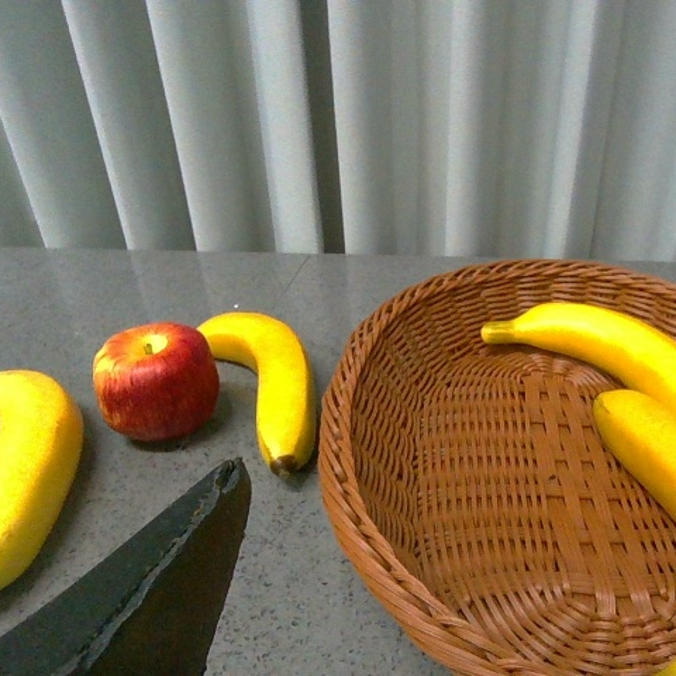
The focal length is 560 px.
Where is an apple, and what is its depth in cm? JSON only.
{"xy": [154, 369], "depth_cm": 32.6}
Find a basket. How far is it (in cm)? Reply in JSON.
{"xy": [483, 510], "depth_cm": 29.0}
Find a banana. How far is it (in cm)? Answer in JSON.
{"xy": [13, 500], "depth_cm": 26.7}
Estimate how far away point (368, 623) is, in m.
0.246
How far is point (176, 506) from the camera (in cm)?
8.4
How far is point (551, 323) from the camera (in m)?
0.395
